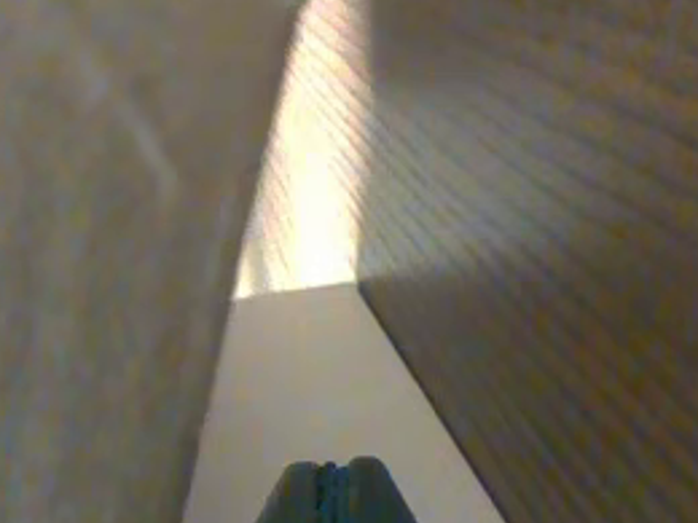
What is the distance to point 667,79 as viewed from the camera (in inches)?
4.33

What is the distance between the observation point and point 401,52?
20.1 cm

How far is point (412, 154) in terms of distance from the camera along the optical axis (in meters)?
0.206

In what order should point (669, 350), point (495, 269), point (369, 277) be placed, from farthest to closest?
point (369, 277), point (495, 269), point (669, 350)

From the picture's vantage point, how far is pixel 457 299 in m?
0.192

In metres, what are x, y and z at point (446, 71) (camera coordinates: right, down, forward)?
(0.020, -0.039, 0.178)

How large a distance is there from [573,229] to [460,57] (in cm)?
4.8

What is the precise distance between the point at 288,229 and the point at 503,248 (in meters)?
0.198

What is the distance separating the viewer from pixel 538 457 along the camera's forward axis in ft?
0.543

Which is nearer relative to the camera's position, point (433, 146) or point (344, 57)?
point (433, 146)

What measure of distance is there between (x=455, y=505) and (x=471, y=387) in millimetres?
26

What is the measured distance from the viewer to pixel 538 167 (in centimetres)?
14.7

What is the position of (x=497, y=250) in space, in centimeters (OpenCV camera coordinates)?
(2.9, -0.2, 16.8)

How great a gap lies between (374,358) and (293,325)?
0.096ft

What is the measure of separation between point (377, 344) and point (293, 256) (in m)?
0.120

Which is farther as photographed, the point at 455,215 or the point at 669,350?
the point at 455,215

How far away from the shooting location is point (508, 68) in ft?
0.496

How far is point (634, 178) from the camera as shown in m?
0.121

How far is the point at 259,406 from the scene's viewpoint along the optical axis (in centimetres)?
22.8

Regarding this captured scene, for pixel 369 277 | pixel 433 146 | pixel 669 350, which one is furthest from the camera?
pixel 369 277

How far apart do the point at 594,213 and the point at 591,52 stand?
0.024m

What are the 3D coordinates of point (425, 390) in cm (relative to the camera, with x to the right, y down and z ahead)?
(1.9, 3.2, 22.2)
